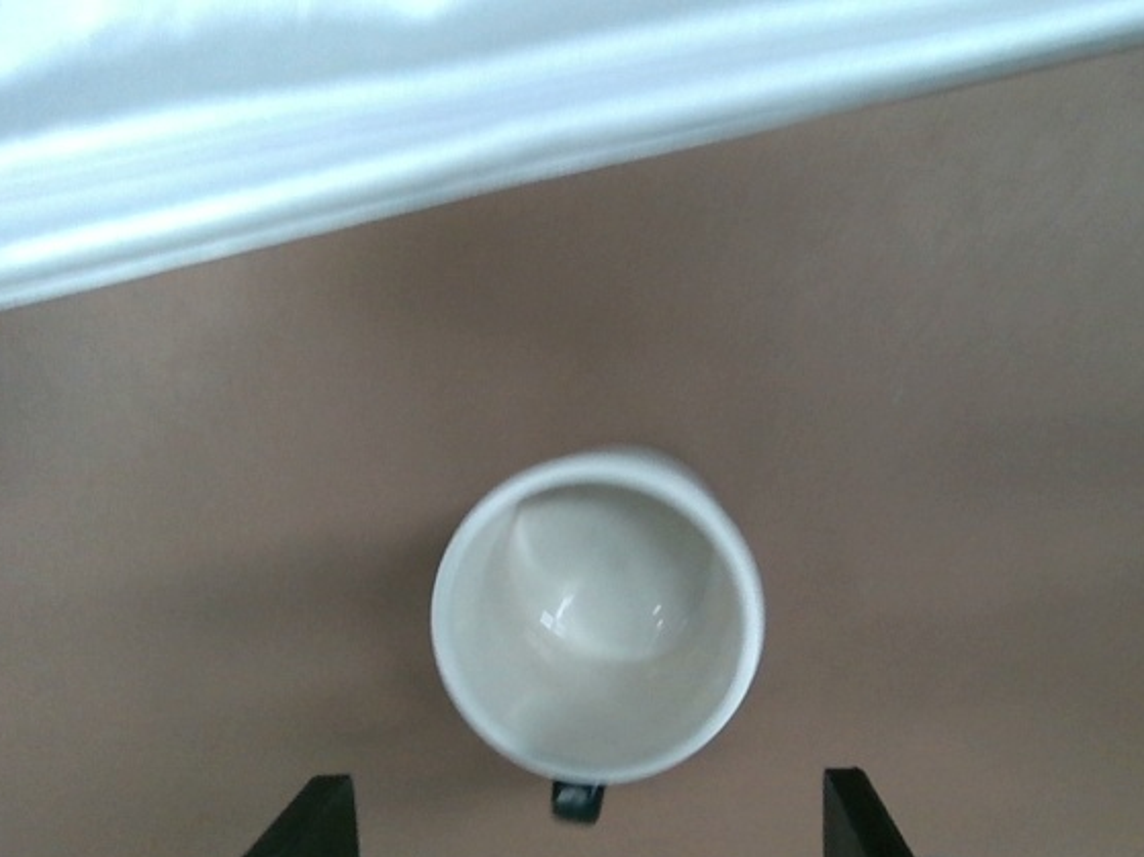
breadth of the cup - 0.098m
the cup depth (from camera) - 0.301m
